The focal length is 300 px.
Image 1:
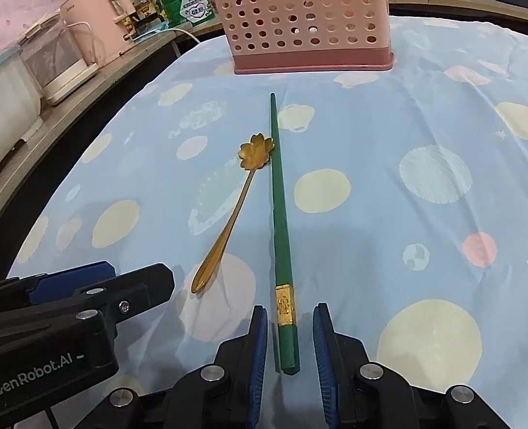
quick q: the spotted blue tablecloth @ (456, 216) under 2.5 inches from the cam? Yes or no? no
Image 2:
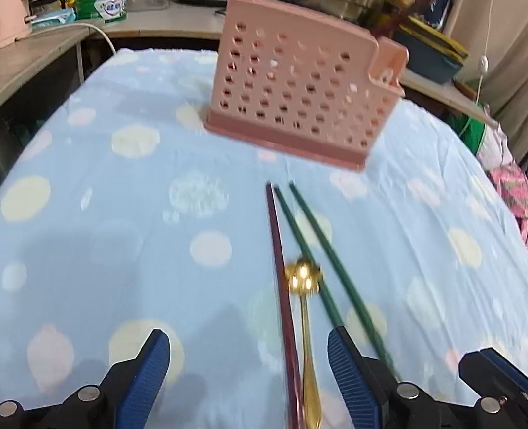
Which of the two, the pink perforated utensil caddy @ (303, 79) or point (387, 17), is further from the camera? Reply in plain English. Point (387, 17) is deeper.
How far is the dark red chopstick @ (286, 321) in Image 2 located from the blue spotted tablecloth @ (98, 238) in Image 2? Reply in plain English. Approximately 5.8 inches.
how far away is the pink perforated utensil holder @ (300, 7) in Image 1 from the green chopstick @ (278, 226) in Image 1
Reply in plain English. Straight line: 8.9 inches.
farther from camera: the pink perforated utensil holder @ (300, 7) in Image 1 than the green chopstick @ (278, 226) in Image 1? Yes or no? yes
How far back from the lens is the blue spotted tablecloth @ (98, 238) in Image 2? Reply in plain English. The depth is 7.8 inches.
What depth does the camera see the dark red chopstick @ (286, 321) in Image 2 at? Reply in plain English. Looks like 7.5 inches.
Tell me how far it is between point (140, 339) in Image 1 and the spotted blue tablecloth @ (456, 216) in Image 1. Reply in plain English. Around 7.1 inches, point to point.
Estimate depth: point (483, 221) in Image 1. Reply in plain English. Looks like 4.9 inches.
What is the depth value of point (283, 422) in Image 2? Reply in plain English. Close to 5.8 inches.
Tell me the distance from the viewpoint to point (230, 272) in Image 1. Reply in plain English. Roughly 6.0 inches.
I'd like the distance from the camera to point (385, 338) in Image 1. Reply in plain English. Close to 4.3 inches.
